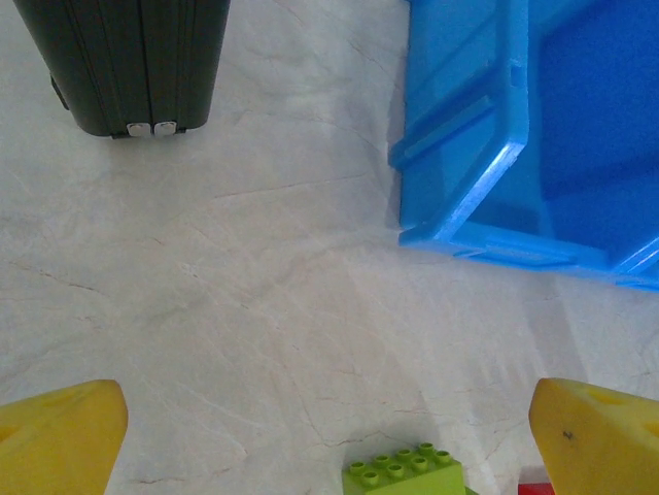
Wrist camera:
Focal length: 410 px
### Which one is more distant from the lens: the green lego at column 404, row 475 or the point at column 555, row 410?
a. the point at column 555, row 410 b. the green lego at column 404, row 475
b. the green lego at column 404, row 475

### Give me the depth of the point at column 491, row 443.
a. 28 cm b. 47 cm
a. 28 cm

### Depth to the point at column 170, row 352, please.
a. 7 cm b. 12 cm c. 22 cm d. 38 cm
c. 22 cm

### distance camera the point at column 281, row 461
a. 13 cm b. 4 cm c. 23 cm d. 8 cm
c. 23 cm

### What is the depth value of the point at column 262, row 363?
a. 109 cm b. 39 cm c. 65 cm d. 23 cm
d. 23 cm

### Relative to the camera, is the point at column 207, row 297 nearer than the point at column 495, row 47?
a. Yes b. No
b. No

